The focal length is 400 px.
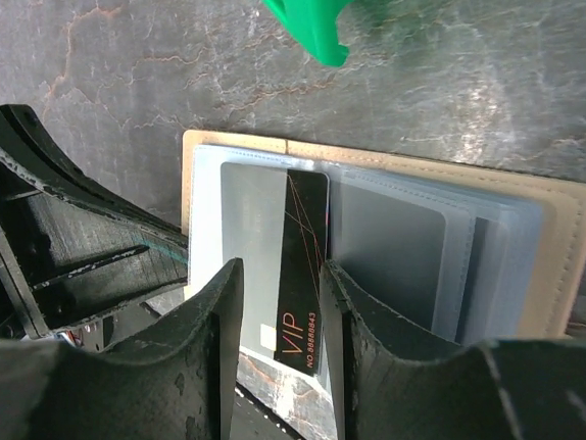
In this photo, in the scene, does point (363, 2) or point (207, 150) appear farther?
point (207, 150)

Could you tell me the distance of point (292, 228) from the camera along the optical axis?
158mm

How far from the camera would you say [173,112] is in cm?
21.2

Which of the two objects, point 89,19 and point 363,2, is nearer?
point 363,2

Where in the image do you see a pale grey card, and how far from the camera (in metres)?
(386,246), 0.134 metres

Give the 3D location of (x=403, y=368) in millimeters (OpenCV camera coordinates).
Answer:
(14, 18, 49)

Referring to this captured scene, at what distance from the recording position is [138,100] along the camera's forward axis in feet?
0.77

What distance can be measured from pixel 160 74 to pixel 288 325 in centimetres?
14.8

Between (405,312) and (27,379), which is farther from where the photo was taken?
(405,312)

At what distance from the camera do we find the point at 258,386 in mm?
207

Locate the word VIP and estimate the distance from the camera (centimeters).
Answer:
(290, 341), 16.9 centimeters

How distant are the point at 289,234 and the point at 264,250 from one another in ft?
0.05

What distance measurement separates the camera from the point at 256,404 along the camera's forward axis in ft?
0.69

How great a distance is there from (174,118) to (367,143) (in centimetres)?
11.8

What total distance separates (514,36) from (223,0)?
0.12m

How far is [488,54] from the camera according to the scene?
11.0 cm

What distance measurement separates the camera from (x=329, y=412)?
0.577 feet

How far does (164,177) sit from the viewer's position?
22.9 cm

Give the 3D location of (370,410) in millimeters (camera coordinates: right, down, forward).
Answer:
(13, 32, 66)
